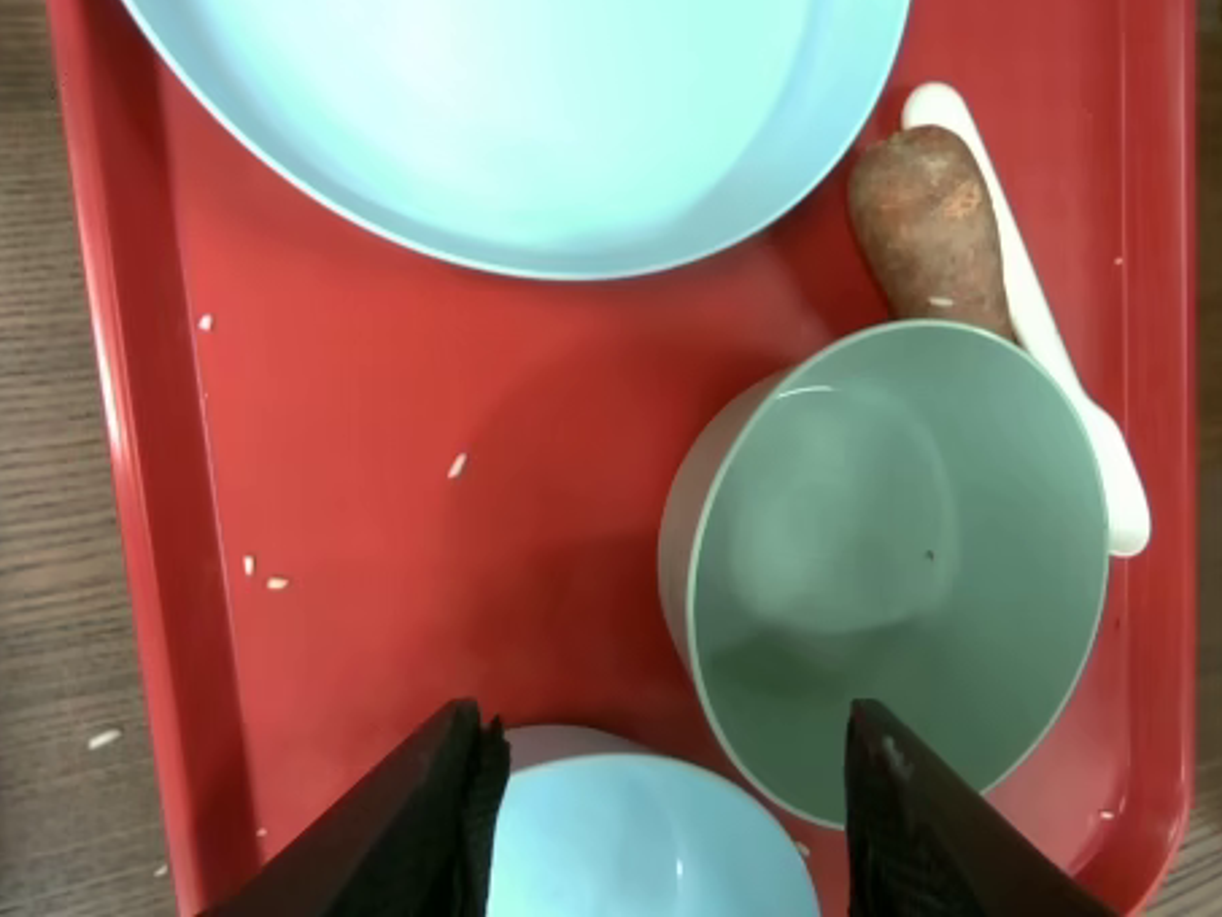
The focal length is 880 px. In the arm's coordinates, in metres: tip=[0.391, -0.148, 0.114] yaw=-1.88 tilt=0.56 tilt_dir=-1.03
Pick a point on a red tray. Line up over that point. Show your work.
Red tray: at (484, 486)
Going straight down, the gripper lands at: (473, 551)
Offset right in the image ≈ 0.003 m
Offset up in the image ≈ 0.016 m
Image right, in the arm's axes = (cos(yaw), sin(yaw)) = (cos(-1.88), sin(-1.88)) = (-0.304, -0.953)
Image up, in the arm's axes = (-sin(yaw), cos(yaw)) = (0.953, -0.304)
Move = offset right × image right + offset up × image up = 0.003 × (-0.304, -0.953) + 0.016 × (0.953, -0.304) = (0.014, -0.008) m
Goal = tip + move = (0.391, -0.148) + (0.014, -0.008) = (0.405, -0.156) m
Distance to move = √(0.014² + (-0.008)²) = 0.016 m
Already lined up (within 0.02 m)? 0.016 < 0.02, so yes
